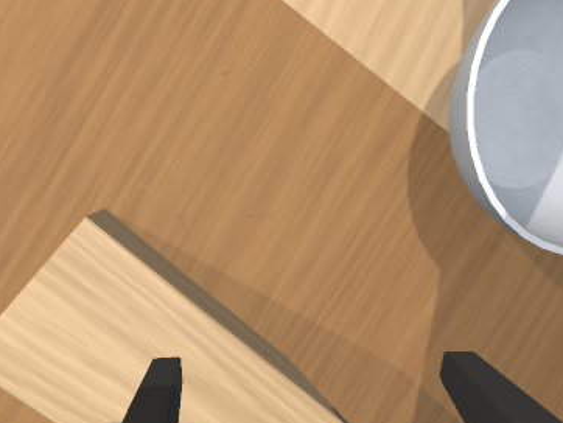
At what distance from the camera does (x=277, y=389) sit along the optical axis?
137 millimetres

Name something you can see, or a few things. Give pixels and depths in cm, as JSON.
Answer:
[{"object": "block", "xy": [229, 389], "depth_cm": 13.2}]

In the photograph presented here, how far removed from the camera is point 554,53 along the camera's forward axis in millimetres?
252

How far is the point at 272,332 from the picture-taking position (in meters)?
0.218

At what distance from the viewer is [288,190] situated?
0.716 feet

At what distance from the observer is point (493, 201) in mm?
197

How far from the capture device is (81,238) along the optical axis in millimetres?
118

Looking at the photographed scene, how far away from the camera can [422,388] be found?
0.246 m

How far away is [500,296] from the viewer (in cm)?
25.8
